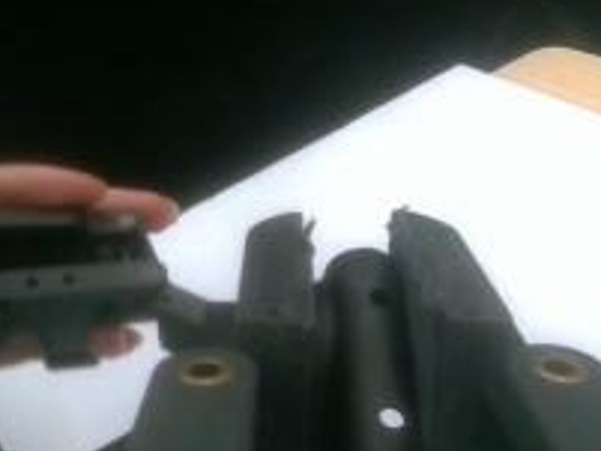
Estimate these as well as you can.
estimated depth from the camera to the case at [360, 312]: 94 mm.
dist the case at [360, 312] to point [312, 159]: 422 mm.
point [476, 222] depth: 402 mm.
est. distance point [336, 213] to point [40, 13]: 618 mm.
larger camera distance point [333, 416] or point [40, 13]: Point [40, 13].
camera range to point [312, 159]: 511 mm.
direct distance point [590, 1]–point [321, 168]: 1123 mm.
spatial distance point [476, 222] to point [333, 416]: 335 mm.
